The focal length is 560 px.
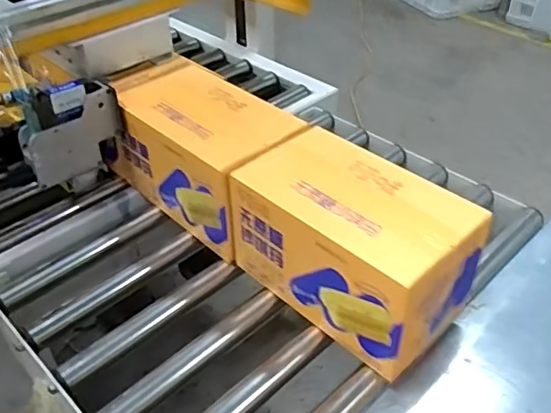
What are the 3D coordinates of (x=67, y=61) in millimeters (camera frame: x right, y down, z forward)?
(-265, -184, 712)

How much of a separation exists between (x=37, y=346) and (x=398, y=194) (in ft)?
1.309

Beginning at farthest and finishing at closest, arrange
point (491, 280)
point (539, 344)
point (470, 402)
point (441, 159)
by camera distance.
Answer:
point (441, 159) > point (491, 280) > point (539, 344) > point (470, 402)

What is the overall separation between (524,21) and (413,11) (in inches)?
19.75

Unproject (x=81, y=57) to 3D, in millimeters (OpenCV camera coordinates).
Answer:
(-231, -177, 667)

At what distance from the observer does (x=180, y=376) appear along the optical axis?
1.813ft

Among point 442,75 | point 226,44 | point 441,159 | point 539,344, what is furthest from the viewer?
point 442,75

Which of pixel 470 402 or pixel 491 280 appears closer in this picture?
pixel 470 402

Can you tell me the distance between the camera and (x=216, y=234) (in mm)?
635

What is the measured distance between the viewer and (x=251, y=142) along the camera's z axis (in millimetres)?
604

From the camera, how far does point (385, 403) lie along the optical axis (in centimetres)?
52.9

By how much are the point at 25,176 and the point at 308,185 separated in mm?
331

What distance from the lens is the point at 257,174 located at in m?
0.553

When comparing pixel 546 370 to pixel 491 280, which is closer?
pixel 546 370

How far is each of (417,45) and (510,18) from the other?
1.628 ft

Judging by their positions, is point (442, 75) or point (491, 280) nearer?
point (491, 280)

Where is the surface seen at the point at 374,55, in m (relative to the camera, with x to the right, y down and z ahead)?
(0.436, -0.661, 2.457)

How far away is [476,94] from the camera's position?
2.040 m

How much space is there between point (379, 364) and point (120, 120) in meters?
0.404

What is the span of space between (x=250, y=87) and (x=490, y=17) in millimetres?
2070

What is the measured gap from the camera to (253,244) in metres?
0.590

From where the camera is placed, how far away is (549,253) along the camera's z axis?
26.78 inches

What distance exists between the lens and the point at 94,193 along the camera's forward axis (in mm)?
759
